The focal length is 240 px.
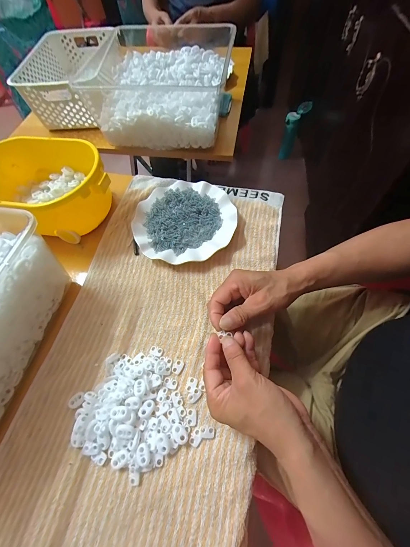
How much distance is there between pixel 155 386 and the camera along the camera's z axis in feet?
1.030

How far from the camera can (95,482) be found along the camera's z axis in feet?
0.912

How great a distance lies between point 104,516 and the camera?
0.262 metres

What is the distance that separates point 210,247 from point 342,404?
306 mm

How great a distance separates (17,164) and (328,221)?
106.5 cm

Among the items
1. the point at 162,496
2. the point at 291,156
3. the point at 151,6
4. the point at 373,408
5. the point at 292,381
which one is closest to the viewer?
the point at 162,496

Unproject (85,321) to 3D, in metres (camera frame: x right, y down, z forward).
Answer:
(-0.184, 0.074, 0.369)

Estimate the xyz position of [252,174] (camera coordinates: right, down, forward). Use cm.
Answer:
(28.4, -59.6, 144.2)

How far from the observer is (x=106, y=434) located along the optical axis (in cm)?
29.0

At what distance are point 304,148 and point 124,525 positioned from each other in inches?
58.70

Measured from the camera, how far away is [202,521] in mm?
256

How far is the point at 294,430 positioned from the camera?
22.3 cm

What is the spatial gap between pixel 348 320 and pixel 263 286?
198 millimetres

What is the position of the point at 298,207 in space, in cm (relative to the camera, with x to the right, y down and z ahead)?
(57.9, -40.9, 149.8)

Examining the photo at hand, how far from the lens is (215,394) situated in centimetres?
26.5

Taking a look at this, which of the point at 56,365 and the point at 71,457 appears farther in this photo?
the point at 56,365

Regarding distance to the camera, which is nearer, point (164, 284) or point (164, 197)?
point (164, 284)

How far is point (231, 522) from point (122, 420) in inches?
6.17

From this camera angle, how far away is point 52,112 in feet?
1.970

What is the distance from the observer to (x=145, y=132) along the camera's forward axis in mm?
531

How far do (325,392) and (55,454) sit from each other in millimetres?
365

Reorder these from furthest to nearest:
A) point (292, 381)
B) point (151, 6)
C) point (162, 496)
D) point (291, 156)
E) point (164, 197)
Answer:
point (291, 156) → point (151, 6) → point (164, 197) → point (292, 381) → point (162, 496)
